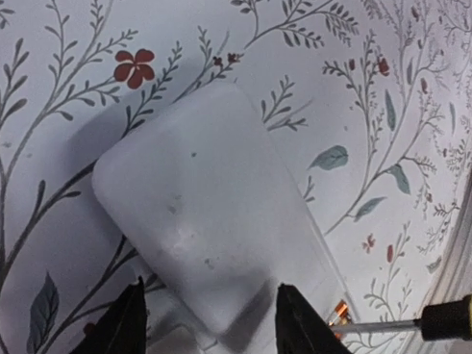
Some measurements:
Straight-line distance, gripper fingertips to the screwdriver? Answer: 7.8 centimeters
